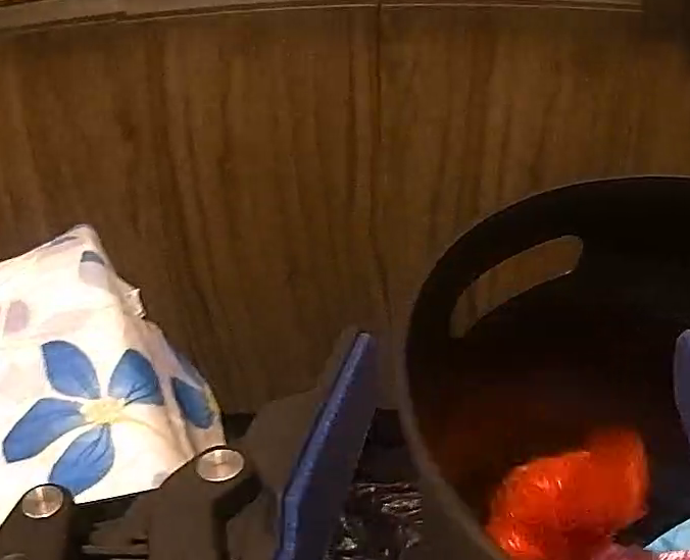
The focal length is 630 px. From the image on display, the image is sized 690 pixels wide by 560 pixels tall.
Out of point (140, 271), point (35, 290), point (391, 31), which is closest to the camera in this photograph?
point (35, 290)

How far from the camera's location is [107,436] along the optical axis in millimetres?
264

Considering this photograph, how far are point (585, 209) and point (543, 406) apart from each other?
0.335 feet

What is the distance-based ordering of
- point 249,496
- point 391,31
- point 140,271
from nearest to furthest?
point 249,496 → point 391,31 → point 140,271

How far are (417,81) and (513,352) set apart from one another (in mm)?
464

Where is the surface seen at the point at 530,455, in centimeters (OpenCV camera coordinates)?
(8.9, 9.1, 30.4)

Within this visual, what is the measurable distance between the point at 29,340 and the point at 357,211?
0.50 meters

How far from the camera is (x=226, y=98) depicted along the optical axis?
689 mm

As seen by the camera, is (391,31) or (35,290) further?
(391,31)

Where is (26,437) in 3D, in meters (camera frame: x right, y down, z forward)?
(-0.152, 0.075, 0.260)

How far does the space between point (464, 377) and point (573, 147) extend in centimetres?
53.1

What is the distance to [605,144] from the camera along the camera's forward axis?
2.262ft

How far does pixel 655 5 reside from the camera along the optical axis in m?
0.58

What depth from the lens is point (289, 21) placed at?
24.97 inches

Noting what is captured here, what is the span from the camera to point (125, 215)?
30.89 inches

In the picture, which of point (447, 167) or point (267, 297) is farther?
point (267, 297)

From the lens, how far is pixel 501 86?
0.66 metres

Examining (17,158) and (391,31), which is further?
(17,158)

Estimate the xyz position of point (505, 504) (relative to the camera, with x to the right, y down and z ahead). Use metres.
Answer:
(0.072, 0.112, 0.289)

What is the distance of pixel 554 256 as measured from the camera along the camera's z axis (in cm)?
77.7

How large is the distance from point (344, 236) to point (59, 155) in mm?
386

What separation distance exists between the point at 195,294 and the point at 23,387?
563 mm

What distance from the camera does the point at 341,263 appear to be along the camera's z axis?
0.80 metres
